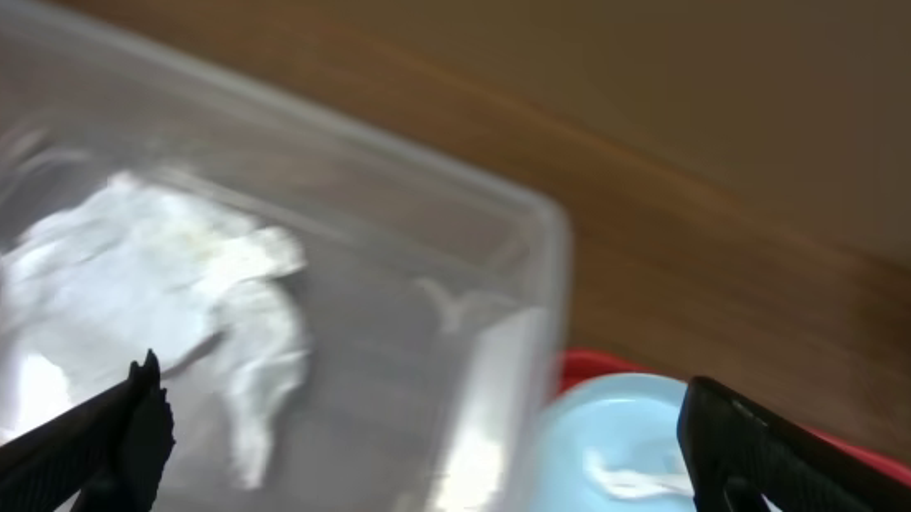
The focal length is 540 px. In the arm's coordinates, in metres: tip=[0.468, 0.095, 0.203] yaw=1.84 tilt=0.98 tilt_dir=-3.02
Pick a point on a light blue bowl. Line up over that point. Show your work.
Light blue bowl: pixel (613, 418)
Spot straight below the gripper: (331, 474)
Offset right in the image ≈ 0.158 m
Offset up in the image ≈ 0.032 m
Image right, in the arm's axes = (cos(yaw), sin(yaw)) = (cos(1.84), sin(1.84)) = (-0.266, 0.964)
Image up, in the arm's axes = (-sin(yaw), cos(yaw)) = (-0.964, -0.266)
Move = offset right × image right + offset up × image up = 0.158 × (-0.266, 0.964) + 0.032 × (-0.964, -0.266) = (-0.073, 0.144) m
New position = tip + move = (0.468, 0.095) + (-0.073, 0.144) = (0.395, 0.239) m
Distance to move = √((-0.073)² + 0.144²) = 0.161 m
Lined up before moving (within 0.02 m)? 0.161 ≥ 0.02, so no
